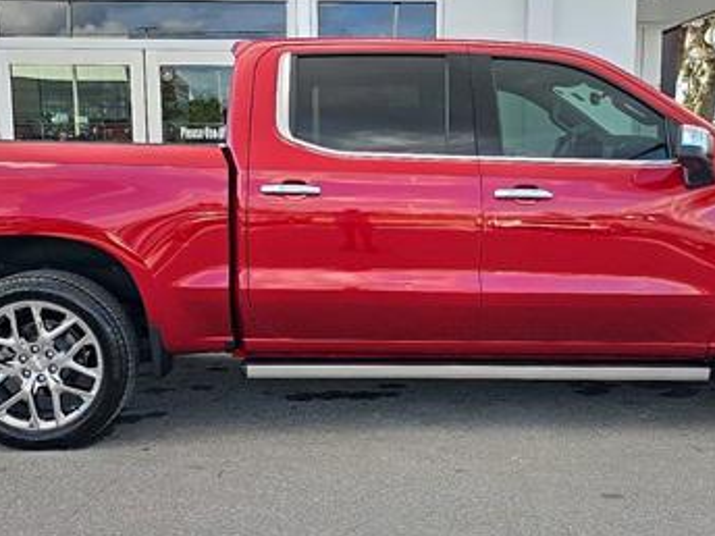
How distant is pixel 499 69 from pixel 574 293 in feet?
4.07

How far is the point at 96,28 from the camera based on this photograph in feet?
30.2

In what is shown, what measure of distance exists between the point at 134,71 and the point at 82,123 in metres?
0.80

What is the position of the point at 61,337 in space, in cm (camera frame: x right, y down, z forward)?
(-149, 35, 442)

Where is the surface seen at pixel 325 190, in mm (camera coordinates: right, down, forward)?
(-157, -384, 4285)

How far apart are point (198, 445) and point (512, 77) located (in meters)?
2.50

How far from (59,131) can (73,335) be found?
222 inches

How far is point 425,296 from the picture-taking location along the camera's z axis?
4.33 m

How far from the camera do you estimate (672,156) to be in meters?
4.34

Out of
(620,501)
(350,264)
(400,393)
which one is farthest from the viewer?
(400,393)

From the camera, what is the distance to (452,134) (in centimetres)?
443

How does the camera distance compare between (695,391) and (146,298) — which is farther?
(695,391)

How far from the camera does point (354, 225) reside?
4278 millimetres

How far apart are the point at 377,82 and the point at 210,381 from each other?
227 cm

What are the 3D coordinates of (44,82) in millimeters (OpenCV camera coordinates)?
(-3305, -1969, 9313)

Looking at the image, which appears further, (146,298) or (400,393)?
(400,393)

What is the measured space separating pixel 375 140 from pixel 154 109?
18.1ft

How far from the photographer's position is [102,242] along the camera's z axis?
14.1 feet

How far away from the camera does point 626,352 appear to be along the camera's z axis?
4476 mm

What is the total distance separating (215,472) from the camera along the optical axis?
4.06 meters

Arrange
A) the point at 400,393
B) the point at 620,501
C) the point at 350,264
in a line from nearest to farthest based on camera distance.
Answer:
the point at 620,501 < the point at 350,264 < the point at 400,393

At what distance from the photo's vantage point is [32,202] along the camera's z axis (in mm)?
4270
